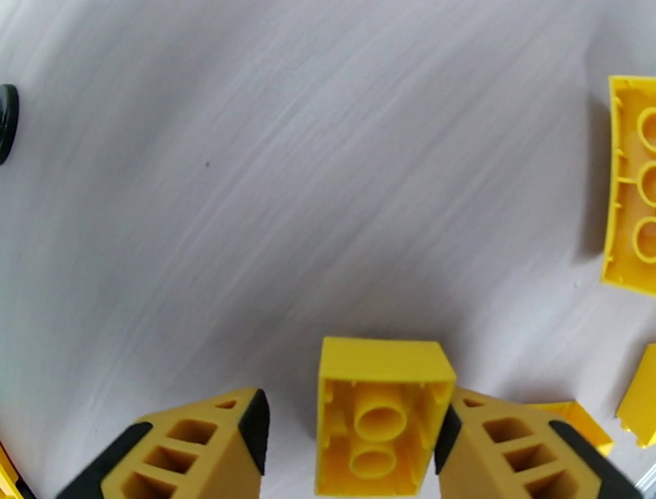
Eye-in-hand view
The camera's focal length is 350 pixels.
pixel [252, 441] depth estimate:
2.9in.
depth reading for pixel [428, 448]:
2.8in.
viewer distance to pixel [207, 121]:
3.3in.
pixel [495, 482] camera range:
1.8in.
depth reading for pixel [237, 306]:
3.6in.
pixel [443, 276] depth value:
3.6in.
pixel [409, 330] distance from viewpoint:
3.7in.
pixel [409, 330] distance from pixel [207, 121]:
3.1in.
